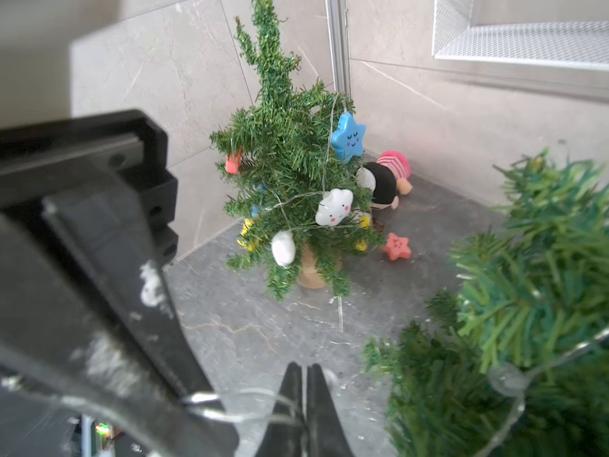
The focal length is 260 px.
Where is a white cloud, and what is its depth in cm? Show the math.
Location: (334, 205)
Edge pixels: (319, 203), (350, 211)
Size in the image = sqrt((350 - 319)^2 + (211 - 203)^2) = 32 px
Real size ≈ 4.0 cm
Distance from the camera = focal length * real size / size in the image = 260 * 4.0 / 32 = 32.5 cm
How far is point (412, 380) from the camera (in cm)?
16.5
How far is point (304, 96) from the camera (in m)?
0.314
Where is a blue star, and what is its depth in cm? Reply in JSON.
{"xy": [347, 136], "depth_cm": 33.0}
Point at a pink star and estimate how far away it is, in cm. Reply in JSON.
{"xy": [396, 246], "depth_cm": 51.0}
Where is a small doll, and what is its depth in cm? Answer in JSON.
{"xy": [386, 182], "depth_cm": 56.7}
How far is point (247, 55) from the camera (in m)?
0.298
